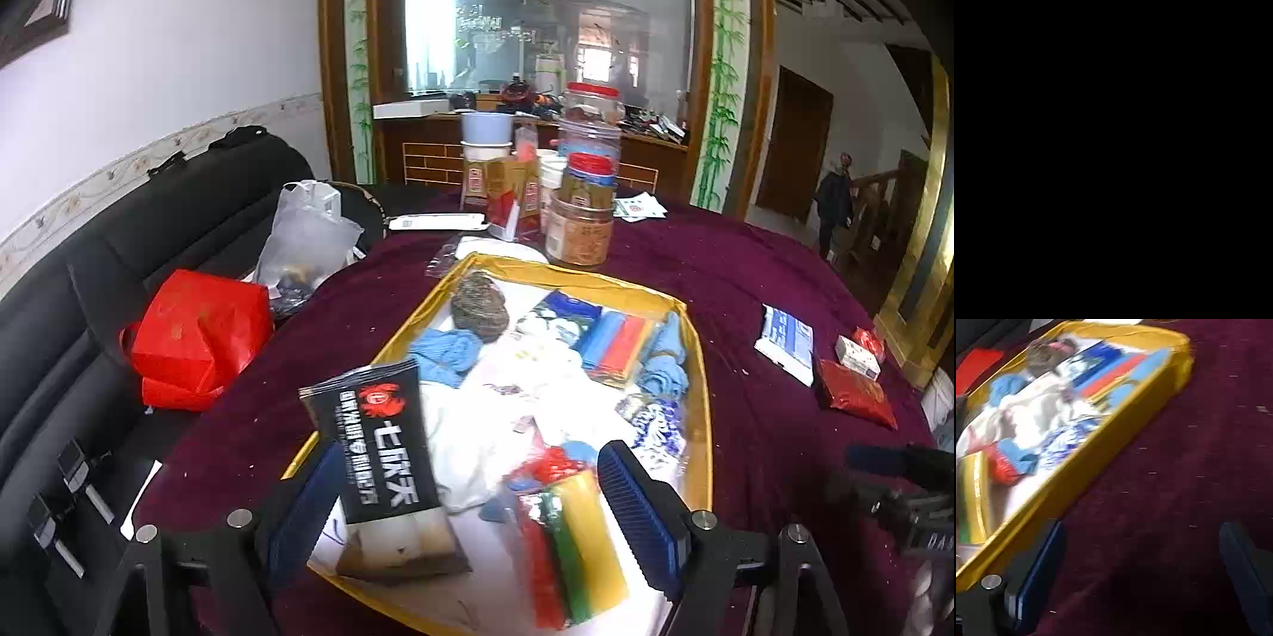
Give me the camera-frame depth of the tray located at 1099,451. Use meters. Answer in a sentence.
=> I'd say 0.225 meters.
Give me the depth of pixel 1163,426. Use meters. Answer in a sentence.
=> I'd say 0.250 meters.
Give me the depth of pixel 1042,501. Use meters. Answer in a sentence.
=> I'd say 0.204 meters.
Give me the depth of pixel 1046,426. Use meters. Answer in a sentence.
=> I'd say 0.266 meters.
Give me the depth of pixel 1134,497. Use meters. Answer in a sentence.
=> I'd say 0.218 meters.
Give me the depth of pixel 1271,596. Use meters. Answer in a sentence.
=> I'd say 0.066 meters.
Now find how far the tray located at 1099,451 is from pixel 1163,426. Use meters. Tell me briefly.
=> roughly 0.066 meters
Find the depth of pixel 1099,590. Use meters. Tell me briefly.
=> Estimated at 0.184 meters.
